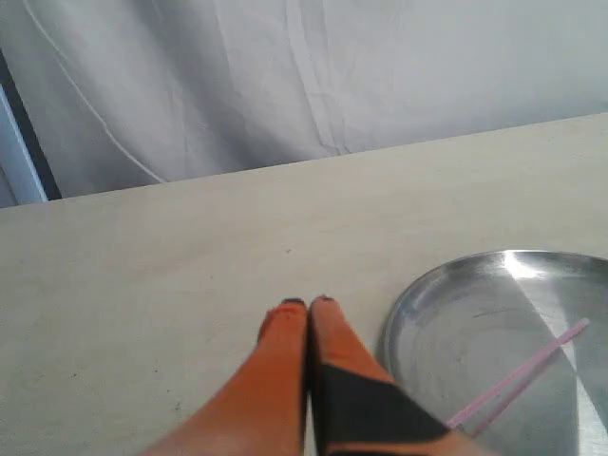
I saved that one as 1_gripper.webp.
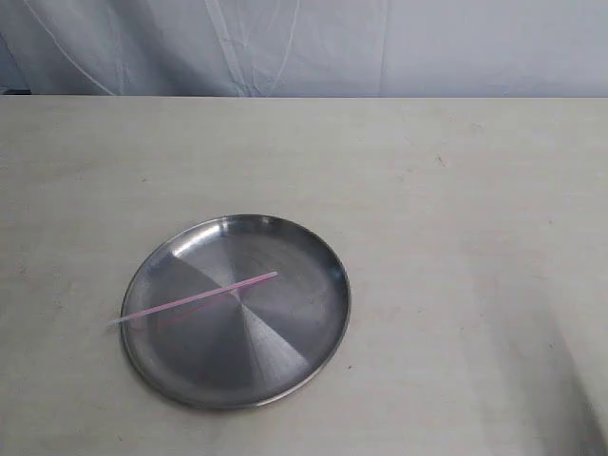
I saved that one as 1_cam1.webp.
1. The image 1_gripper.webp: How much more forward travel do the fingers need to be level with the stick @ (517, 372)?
6.4 in
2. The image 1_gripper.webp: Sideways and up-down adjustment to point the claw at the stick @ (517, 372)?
5.8 in right, 5.8 in down
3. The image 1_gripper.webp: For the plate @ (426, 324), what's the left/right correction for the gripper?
3.7 in right
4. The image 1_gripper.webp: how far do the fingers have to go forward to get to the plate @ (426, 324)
8.2 in
